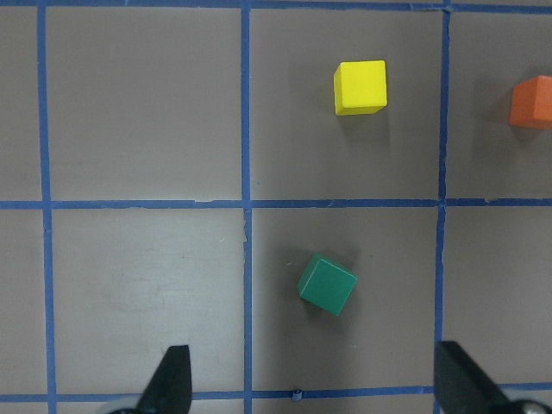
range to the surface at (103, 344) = 48.9 cm
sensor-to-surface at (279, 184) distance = 48.8 cm
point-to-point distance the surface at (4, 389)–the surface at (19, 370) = 3.0 cm
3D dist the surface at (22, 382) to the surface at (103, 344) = 11.0 cm
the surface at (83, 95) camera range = 47.4 cm
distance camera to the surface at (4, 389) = 48.6 cm
